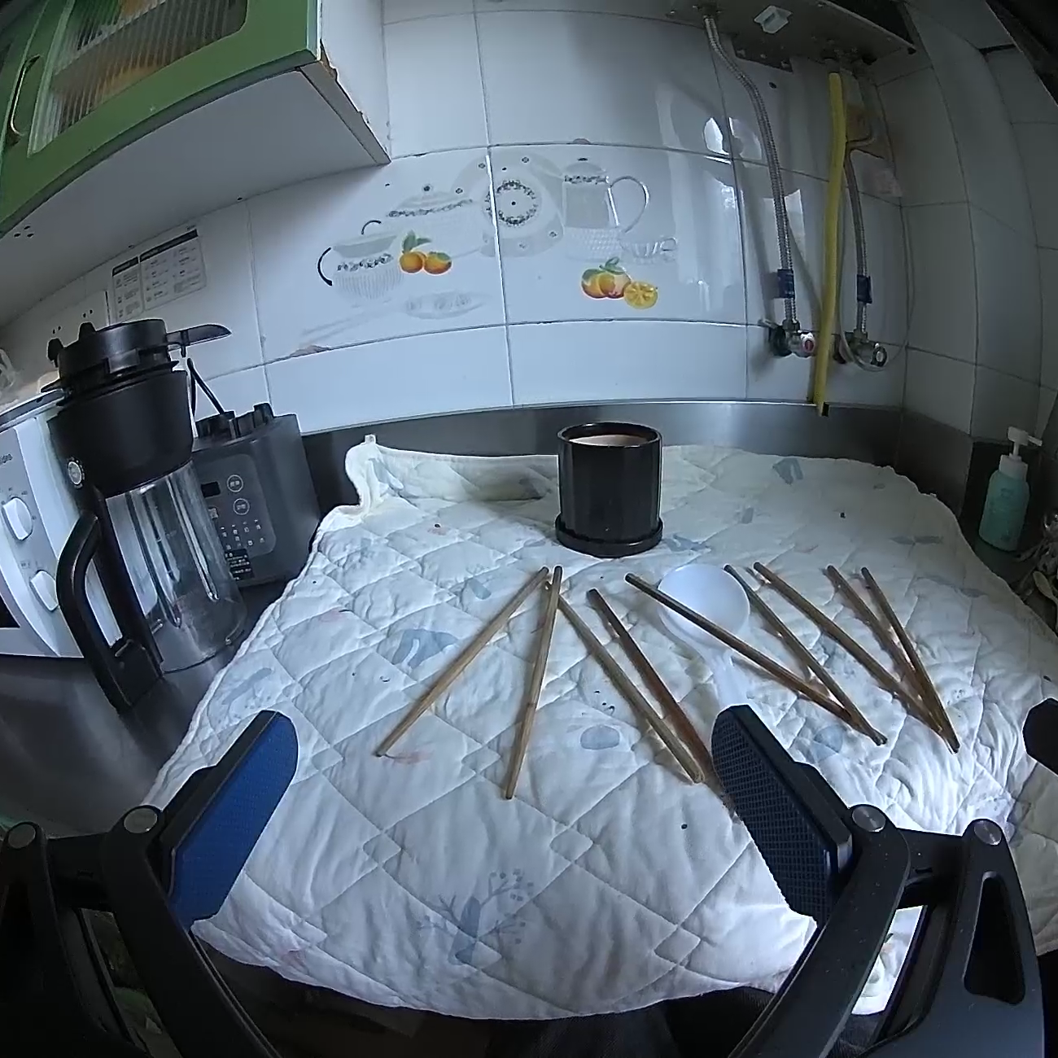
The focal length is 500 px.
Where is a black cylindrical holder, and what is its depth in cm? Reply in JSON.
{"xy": [607, 461], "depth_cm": 44.4}
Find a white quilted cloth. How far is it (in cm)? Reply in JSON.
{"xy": [395, 883], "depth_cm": 20.9}
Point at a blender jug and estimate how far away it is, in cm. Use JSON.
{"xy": [124, 435], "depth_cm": 29.5}
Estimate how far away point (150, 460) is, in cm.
32.3
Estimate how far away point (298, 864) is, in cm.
21.5
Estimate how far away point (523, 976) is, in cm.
17.7
